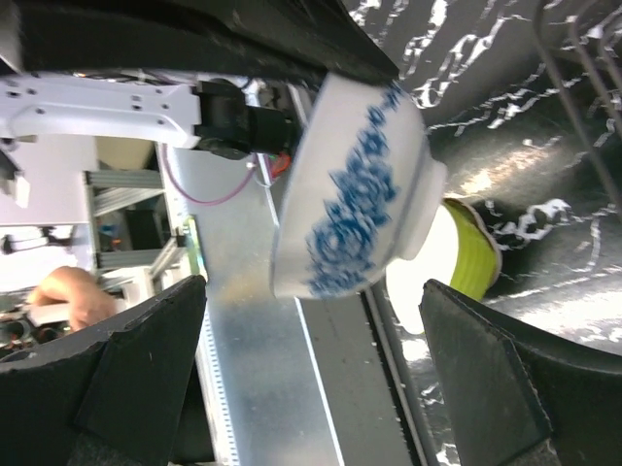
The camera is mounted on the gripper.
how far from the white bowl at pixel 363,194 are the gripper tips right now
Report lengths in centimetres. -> 4.2 cm
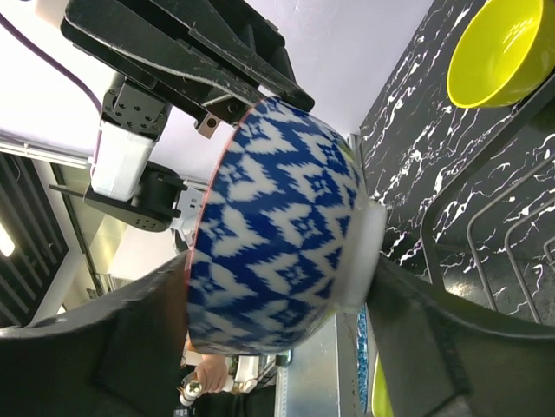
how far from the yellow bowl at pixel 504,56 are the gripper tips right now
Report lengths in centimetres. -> 36.5 cm
